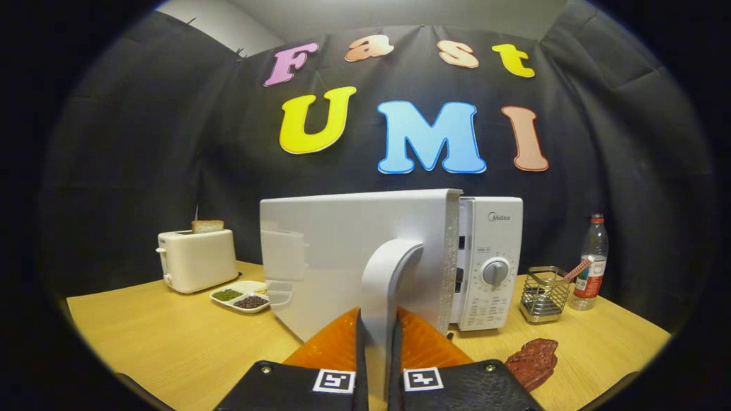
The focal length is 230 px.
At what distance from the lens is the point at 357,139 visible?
30.57 inches

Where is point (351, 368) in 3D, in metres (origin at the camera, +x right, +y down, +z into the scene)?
(-0.007, 0.071, 0.067)

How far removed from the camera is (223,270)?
52.4 cm

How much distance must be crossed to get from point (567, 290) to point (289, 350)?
0.448m

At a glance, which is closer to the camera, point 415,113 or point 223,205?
point 415,113

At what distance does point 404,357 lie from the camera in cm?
7.4

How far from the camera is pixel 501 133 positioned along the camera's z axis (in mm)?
677

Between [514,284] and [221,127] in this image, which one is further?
[221,127]

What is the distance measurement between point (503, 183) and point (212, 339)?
0.867 meters

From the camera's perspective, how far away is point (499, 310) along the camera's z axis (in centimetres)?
26.0

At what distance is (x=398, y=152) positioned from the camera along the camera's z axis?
74.1cm

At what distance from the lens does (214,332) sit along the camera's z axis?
26.6cm

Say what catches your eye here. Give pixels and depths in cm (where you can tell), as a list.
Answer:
- snack tray (240, 298): 40.9 cm
- door handle (387, 286)
- microwave (490, 265): 26.0 cm
- wooden desk (202, 349)
- toaster (197, 259): 44.3 cm
- wire basket (545, 294)

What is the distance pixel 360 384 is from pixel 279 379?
2.8 centimetres

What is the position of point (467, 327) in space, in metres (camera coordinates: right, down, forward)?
(0.147, 0.205, 0.271)

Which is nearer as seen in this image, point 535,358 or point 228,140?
point 535,358

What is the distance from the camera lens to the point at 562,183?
1.978 ft

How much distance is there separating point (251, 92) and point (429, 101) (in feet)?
2.765
